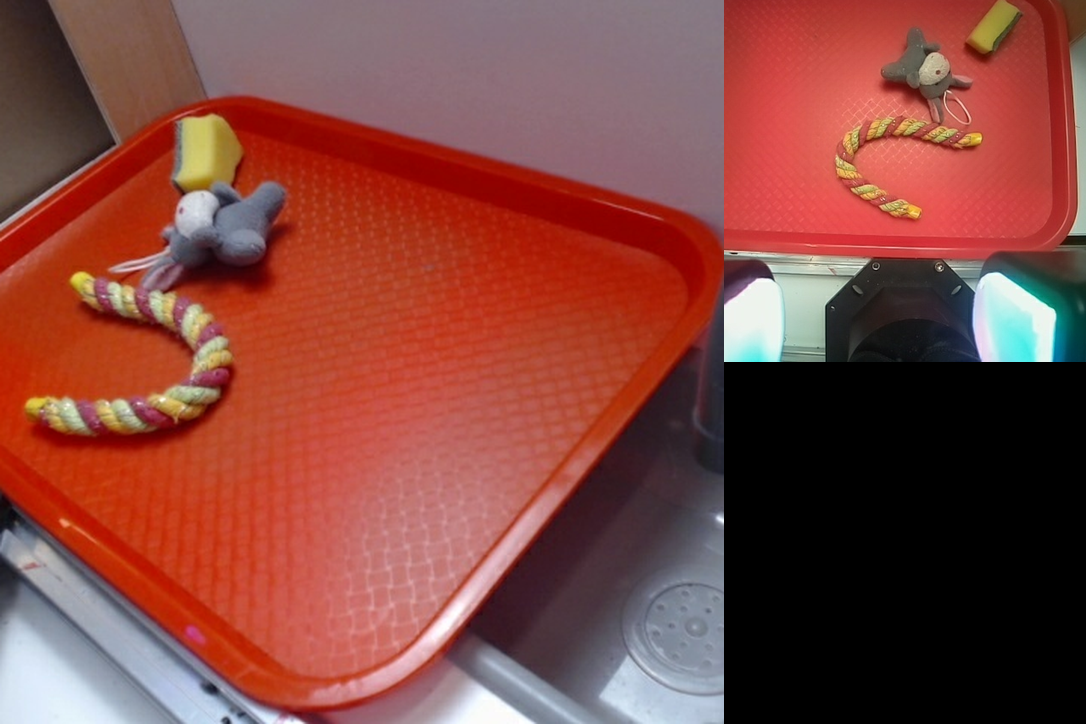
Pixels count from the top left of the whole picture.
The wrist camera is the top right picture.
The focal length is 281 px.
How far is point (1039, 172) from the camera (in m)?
0.29
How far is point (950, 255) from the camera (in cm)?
27.3
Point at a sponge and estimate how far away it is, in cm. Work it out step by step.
Location: (994, 25)
Edge pixels: (982, 18), (1006, 37)
Size in pixels = sqrt((1006 - 982)**2 + (37 - 18)**2) = 31 px
Physical size ~ 3.2 cm
Distance = focal length * physical size / size in pixels = 281 * 3.2 / 31 = 29.0 cm
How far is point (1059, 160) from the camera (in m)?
0.28
